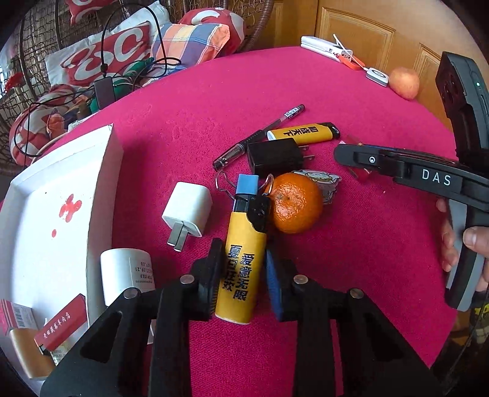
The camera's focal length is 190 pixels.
How far should the jaws open to grab the yellow lighter located at 247,236?
Answer: 2.2 centimeters
What is the true 3D distance from the orange located at 296,197 to the yellow lighter located at 247,236?
Answer: 3.9 centimeters
